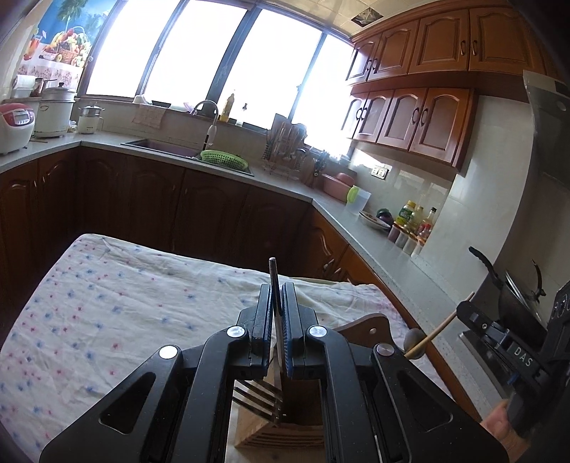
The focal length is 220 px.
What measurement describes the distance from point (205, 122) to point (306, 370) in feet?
5.371

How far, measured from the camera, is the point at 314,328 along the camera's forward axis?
7.9 centimetres

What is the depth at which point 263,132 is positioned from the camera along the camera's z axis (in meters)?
1.574

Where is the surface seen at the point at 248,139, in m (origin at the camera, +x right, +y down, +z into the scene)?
(-0.186, -0.692, 1.498)

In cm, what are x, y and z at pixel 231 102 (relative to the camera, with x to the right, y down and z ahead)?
(-31.2, -95.4, 137.8)

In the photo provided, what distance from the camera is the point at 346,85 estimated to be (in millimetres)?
1410

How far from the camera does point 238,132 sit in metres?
1.466

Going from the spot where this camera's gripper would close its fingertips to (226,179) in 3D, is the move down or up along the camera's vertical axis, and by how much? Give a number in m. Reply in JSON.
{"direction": "up", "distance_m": 0.315}

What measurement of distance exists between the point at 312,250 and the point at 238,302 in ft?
2.531

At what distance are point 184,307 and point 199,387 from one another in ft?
0.979

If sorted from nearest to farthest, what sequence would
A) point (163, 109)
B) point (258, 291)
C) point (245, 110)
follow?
point (258, 291) → point (163, 109) → point (245, 110)

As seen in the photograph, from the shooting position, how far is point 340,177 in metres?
1.574

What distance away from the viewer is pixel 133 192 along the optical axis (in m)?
1.002

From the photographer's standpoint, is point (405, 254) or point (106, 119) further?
point (106, 119)

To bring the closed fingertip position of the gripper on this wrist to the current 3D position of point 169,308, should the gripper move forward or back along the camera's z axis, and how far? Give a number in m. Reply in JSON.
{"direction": "forward", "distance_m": 0.167}

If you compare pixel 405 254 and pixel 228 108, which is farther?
pixel 228 108

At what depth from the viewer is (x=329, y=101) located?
5.429 ft

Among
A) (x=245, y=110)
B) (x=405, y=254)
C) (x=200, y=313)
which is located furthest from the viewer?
(x=245, y=110)

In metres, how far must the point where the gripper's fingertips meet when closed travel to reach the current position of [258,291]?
0.292

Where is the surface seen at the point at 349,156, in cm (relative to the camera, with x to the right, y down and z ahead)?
(69.9, -72.1, 188.1)

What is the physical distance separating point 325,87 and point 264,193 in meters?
1.261

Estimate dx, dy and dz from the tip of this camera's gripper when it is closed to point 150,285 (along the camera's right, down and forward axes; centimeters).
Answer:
(-20.6, 5.1, 19.0)

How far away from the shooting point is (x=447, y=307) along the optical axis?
52.4 centimetres

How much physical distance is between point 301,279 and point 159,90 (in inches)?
72.65

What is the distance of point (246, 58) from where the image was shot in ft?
4.515

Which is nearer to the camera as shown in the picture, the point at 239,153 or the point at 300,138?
the point at 300,138

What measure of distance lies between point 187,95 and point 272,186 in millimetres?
1143
